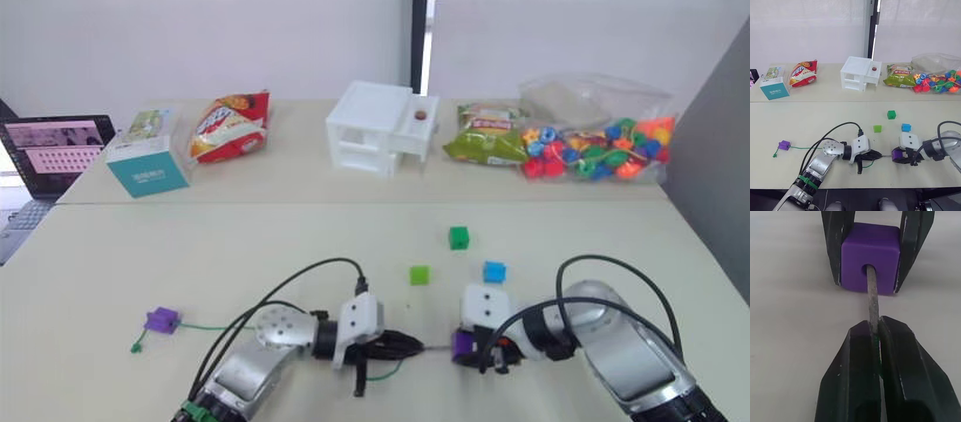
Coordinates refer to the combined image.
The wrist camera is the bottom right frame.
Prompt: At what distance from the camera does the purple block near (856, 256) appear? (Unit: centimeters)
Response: approx. 12.0 cm

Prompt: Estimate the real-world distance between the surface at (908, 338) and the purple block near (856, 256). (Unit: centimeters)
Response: approx. 5.9 cm

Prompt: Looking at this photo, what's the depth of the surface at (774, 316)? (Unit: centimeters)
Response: approx. 11.9 cm

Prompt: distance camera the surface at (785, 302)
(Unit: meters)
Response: approx. 0.126 m

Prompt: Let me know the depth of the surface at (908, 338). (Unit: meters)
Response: approx. 0.078 m

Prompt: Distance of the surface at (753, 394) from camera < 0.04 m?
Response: no

